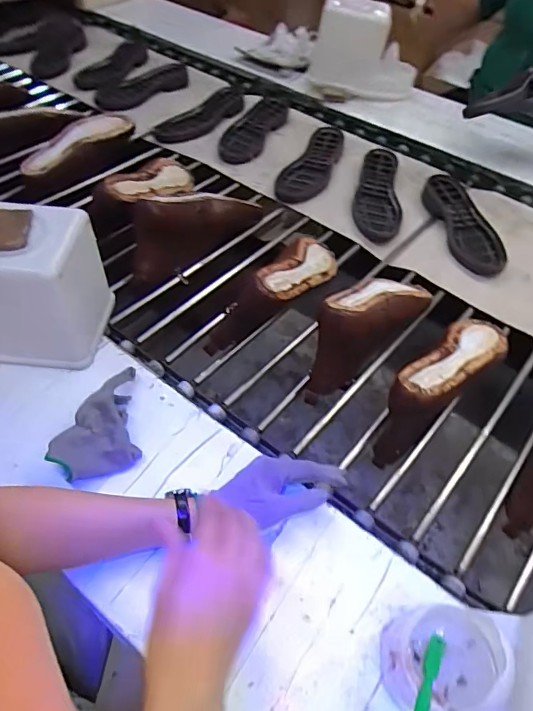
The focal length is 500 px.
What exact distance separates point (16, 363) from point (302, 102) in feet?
3.058

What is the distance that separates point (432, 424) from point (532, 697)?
0.330 m

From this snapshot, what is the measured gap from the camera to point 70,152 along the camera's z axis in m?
0.962

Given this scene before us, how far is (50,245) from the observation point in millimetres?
581

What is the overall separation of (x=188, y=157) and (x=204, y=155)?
0.122 ft

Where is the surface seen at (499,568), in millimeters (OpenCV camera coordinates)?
(345, 314, 737)

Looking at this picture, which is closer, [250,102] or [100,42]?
[250,102]

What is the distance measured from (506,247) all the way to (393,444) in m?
0.494

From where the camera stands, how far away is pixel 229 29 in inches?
57.52

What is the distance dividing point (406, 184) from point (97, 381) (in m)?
0.799

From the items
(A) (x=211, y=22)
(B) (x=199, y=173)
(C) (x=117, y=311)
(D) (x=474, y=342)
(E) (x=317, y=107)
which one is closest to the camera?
(D) (x=474, y=342)

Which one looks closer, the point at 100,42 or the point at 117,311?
the point at 117,311

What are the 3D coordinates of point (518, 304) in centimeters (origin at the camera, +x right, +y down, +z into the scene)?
(41.5, -8.3, 82.1)

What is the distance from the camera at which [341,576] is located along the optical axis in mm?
512

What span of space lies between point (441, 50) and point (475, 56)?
263 mm

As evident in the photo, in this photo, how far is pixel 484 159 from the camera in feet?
3.567

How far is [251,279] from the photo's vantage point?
0.833 meters

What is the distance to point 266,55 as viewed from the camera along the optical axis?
1366 mm

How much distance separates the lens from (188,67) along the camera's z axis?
1313mm

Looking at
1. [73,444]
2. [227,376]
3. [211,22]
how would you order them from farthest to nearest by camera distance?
[211,22] → [227,376] → [73,444]

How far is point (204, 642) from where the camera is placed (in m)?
0.330

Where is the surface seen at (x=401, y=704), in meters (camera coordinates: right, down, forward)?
(0.119, 0.310, 0.442)

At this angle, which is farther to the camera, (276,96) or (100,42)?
(100,42)
